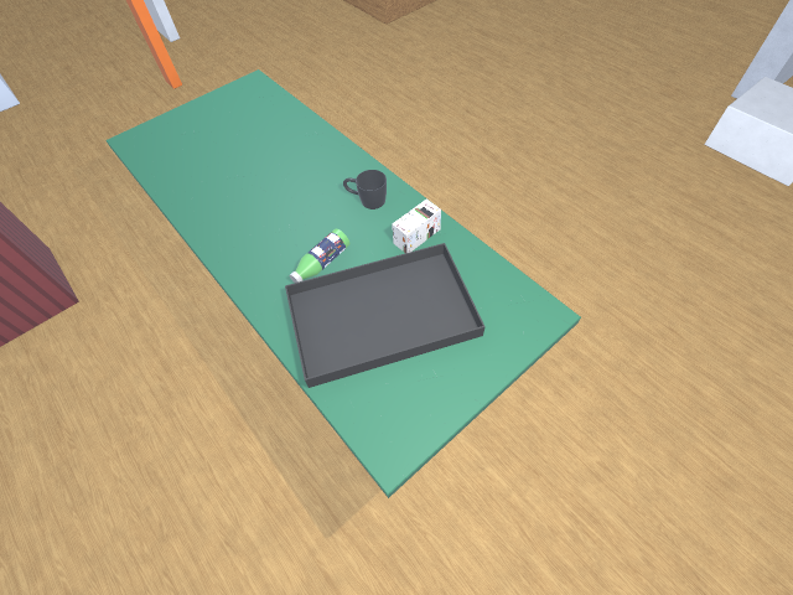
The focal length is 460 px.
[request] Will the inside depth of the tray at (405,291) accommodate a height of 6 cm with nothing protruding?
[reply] No
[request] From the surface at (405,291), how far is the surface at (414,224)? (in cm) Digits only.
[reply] 16
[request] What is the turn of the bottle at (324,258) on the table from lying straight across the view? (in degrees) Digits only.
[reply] 51
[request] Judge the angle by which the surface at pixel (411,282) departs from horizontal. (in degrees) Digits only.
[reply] 0
